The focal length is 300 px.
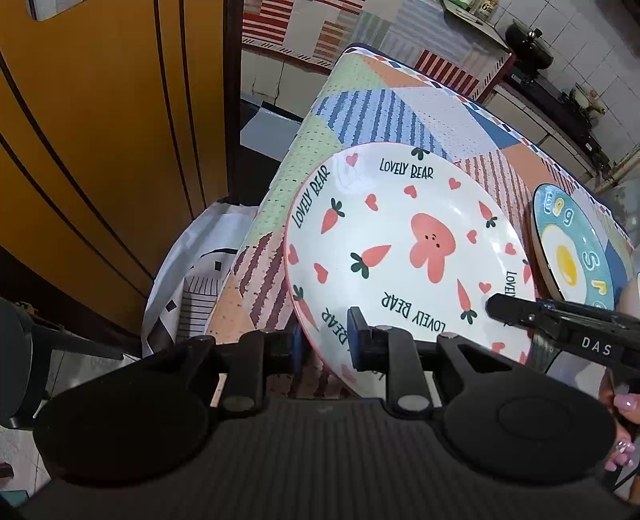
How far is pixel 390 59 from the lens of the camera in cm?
36.8

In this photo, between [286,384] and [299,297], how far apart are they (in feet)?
0.17

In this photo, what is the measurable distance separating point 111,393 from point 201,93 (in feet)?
1.17

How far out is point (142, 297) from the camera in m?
0.37

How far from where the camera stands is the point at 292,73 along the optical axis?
3.617 feet

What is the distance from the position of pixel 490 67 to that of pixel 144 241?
1.19 meters

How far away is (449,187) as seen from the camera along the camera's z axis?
0.738ft

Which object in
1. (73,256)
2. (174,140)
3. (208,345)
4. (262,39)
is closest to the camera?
(208,345)

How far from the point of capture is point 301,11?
848 mm

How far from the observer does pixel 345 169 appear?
0.20m

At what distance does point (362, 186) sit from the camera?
0.21 m

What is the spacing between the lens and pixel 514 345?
0.552 feet

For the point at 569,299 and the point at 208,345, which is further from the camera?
the point at 569,299

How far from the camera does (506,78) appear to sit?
2.912ft

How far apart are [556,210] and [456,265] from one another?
23.6 centimetres

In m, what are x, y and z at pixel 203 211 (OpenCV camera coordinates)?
(-0.206, -0.062, 0.484)

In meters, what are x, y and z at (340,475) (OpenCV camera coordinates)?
(0.003, 0.039, 0.040)

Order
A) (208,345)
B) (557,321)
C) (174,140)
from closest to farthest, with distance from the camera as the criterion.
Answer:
(208,345) → (557,321) → (174,140)

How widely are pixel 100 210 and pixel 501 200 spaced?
425 mm

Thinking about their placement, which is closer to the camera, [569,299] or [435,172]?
[435,172]

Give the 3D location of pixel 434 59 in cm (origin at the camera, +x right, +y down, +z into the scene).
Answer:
(41.1, -69.9, 89.4)

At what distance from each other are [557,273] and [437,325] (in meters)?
0.21

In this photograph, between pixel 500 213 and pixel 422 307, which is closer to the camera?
pixel 422 307
